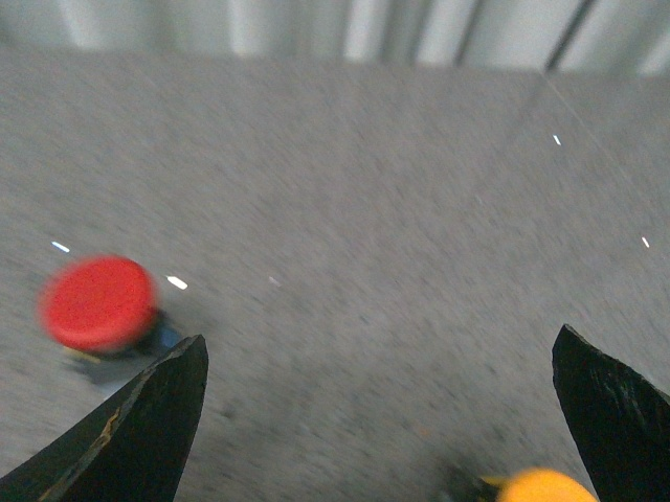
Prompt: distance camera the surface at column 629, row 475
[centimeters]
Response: That's 7.7 centimeters.

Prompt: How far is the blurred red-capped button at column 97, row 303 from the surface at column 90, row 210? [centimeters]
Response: roughly 14.6 centimeters

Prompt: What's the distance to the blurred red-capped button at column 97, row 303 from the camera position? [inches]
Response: Its depth is about 5.8 inches.

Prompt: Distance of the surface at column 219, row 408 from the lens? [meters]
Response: I'd estimate 0.203 meters.

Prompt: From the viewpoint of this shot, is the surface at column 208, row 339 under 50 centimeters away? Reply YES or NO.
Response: YES.

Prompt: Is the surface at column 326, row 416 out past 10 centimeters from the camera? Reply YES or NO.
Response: YES.

